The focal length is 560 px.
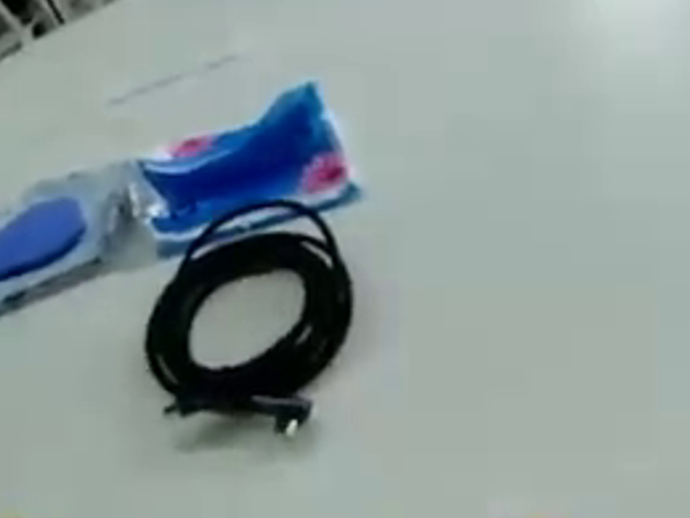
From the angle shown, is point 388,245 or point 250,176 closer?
point 388,245

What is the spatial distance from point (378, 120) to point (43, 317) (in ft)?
0.837

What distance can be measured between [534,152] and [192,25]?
20.77 inches

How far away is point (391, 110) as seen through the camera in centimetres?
36.6

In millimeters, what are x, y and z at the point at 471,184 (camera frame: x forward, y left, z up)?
(293, -68, 40)

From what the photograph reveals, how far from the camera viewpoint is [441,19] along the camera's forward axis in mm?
453

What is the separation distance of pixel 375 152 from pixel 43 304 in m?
0.237

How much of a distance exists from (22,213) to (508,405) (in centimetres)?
39.8

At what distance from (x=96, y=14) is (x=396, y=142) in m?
0.949

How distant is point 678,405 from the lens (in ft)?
0.584

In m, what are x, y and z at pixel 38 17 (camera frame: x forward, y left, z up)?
(2.589, 1.672, 1.414)

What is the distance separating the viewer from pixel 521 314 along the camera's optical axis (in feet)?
0.748

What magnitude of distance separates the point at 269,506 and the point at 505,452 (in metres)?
0.091

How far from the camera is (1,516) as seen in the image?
8.51 inches

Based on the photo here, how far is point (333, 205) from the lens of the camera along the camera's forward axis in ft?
1.025

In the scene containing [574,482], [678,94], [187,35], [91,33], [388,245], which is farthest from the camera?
[91,33]

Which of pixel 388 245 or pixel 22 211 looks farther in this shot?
pixel 22 211

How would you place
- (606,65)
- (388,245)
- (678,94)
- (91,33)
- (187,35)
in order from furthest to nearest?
(91,33) > (187,35) > (606,65) > (678,94) > (388,245)

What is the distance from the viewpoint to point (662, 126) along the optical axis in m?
0.285

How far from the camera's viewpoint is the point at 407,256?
270 mm

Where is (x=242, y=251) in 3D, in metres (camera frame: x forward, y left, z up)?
(0.295, 0.054, 0.004)

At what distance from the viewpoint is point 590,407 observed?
0.622 ft

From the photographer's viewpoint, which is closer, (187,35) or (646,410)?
(646,410)
